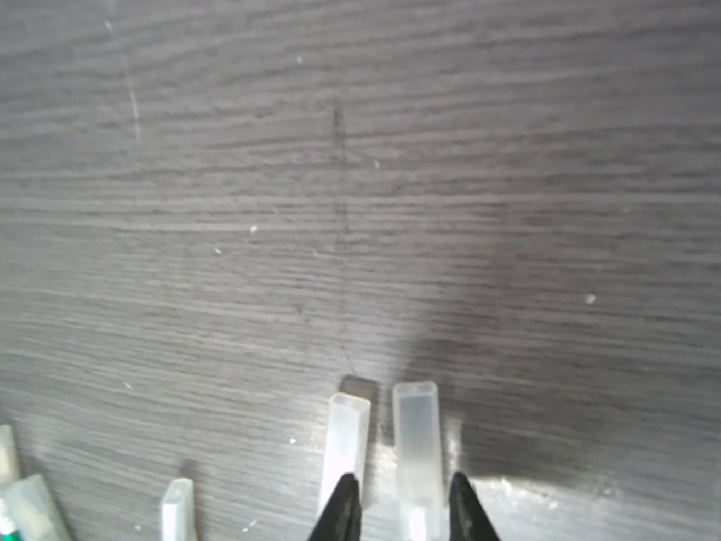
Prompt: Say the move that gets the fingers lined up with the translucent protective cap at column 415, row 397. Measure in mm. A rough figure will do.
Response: 1mm right, 17mm up

